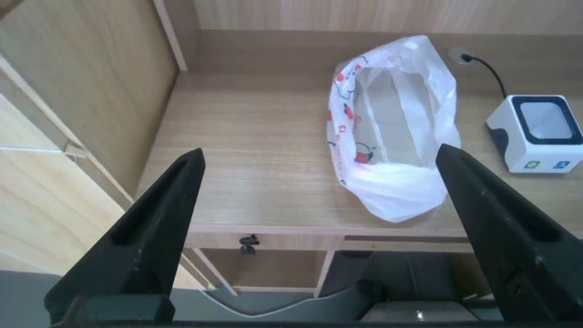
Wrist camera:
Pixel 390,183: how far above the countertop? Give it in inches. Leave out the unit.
3

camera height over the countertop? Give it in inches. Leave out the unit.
16

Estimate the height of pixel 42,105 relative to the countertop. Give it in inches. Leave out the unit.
6

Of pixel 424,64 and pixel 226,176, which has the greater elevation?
pixel 424,64

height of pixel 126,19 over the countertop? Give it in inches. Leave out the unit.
6

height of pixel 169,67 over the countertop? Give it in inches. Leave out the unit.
1

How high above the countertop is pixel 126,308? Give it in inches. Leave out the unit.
13

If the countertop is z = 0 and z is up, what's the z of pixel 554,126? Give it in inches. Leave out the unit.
2

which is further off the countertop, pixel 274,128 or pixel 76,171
pixel 76,171

